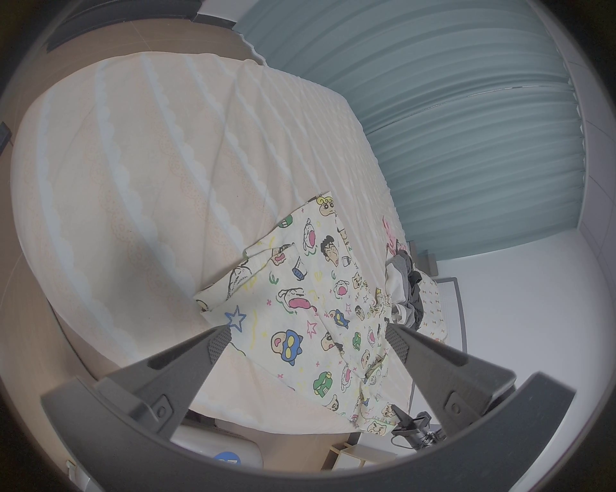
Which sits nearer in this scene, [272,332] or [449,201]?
[272,332]

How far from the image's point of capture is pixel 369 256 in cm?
52.1

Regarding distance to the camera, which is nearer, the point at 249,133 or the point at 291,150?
the point at 249,133

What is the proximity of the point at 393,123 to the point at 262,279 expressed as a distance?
1.526 meters

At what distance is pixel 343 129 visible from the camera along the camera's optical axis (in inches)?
24.98

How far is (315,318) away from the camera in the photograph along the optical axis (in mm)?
232

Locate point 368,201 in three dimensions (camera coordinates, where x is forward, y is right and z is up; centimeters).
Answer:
(63.9, 24.9, 18.0)

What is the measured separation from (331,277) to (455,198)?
1685 millimetres

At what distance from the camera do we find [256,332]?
0.524ft

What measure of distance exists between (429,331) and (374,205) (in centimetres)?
118.8

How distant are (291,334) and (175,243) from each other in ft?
0.555

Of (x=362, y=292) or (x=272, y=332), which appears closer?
(x=272, y=332)

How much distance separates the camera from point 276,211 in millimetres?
243

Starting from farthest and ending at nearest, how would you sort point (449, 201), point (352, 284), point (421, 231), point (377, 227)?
point (421, 231) > point (449, 201) > point (377, 227) > point (352, 284)

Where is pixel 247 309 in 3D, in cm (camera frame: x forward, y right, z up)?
(15.6, -6.0, -6.4)

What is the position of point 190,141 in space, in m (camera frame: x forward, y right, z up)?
(0.152, -0.138, 0.124)

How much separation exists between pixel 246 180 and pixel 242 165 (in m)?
0.024

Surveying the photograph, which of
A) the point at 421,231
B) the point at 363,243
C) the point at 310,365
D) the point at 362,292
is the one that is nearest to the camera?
the point at 310,365

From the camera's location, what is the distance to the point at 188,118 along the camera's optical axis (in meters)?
0.150

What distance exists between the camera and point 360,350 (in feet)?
1.169

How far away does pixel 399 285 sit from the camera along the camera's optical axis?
60.9cm

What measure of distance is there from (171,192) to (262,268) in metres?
0.126

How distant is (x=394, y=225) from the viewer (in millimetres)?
1003
